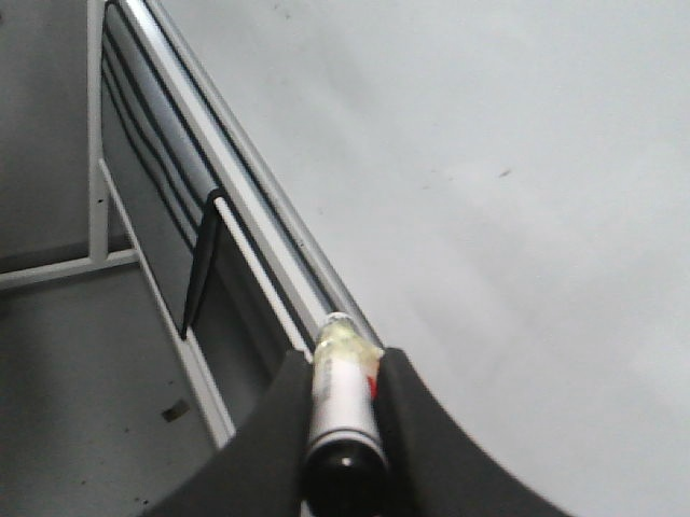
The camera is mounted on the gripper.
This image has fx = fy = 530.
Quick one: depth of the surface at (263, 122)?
44.2 centimetres
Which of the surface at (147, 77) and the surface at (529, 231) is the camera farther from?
the surface at (147, 77)
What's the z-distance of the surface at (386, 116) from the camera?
31.7 centimetres
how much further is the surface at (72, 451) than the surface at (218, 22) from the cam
53.2 centimetres
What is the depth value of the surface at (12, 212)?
102.6 centimetres
